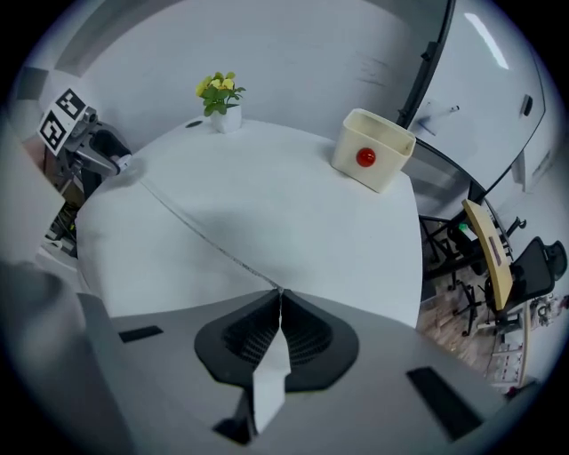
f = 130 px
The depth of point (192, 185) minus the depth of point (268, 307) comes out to 0.107 m.
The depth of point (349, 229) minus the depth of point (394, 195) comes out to -0.046 m.
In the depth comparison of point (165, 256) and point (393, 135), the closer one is point (165, 256).
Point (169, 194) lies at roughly 0.184 m from the camera.
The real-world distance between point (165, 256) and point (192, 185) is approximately 0.125 m.
